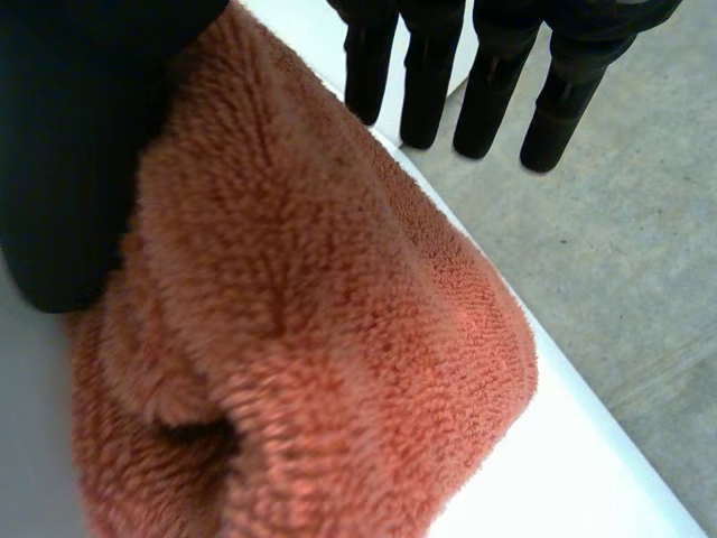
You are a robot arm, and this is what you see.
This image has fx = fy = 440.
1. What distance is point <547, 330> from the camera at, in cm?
Approximately 62.5 cm.
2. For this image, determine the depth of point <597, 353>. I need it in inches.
Approximately 22.8 in.
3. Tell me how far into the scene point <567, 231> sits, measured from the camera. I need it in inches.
Approximately 25.3 in.
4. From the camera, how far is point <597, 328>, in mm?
Approximately 587 mm.
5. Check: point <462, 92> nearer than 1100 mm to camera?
Yes.
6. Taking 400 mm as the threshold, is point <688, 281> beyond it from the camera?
Yes.
